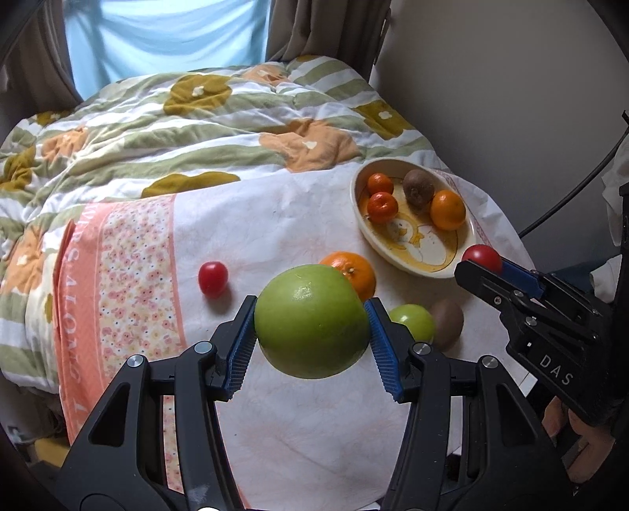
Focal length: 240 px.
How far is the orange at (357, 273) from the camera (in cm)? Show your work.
True size: about 5.2 cm
Endpoints: (333, 252), (374, 289)
Size in pixels = sqrt((374 - 333)^2 + (289 - 252)^2) = 55 px
Distance from the camera = focal length * true size / size in pixels = 240 * 5.2 / 55 = 22.7 cm
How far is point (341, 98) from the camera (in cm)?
87.0
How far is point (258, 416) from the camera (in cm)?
17.0
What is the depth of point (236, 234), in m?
0.265
